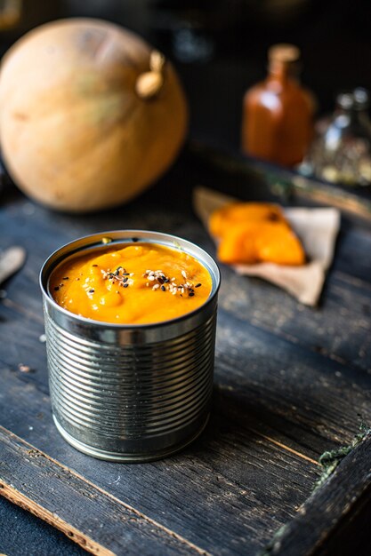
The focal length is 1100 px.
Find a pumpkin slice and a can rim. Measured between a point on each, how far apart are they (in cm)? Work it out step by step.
Pumpkin slice: pixel (261, 244), depth ≈ 66.2 cm
Can rim: pixel (132, 233), depth ≈ 54.1 cm
Difference in the image plane ≈ 7.2 cm
Depth difference = 66.2 - 54.1 = 12.1 cm
Straight-line distance = sqrt(difference in the image plane^2 + depth difference^2) = sqrt(7.2^2 + 12.1^2) = 14.1 cm
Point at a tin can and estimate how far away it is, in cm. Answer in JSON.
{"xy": [129, 367], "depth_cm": 48.4}
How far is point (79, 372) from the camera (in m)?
0.49
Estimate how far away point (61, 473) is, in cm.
51.1
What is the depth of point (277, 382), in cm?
57.1
